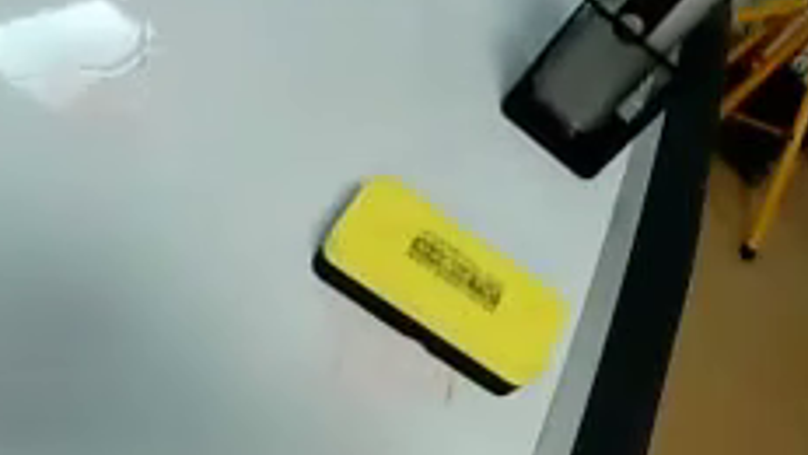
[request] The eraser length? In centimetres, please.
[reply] 11
